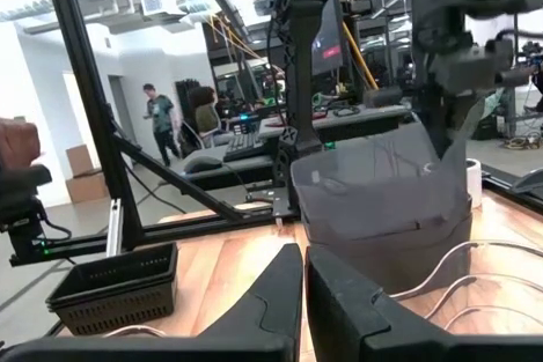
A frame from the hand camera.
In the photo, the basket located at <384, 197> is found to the right of the gripper.
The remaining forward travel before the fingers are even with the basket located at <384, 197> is 29.9 centimeters.
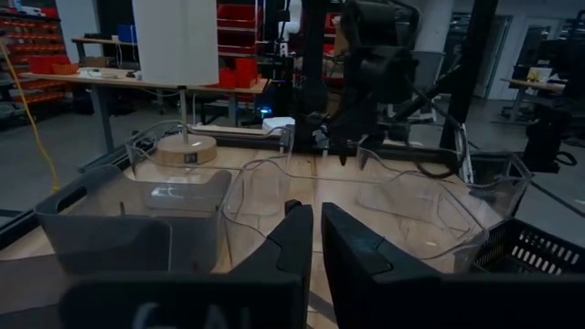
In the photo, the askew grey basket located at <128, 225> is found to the left of the gripper.
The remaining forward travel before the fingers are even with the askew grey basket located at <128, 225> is 17.7 centimeters.
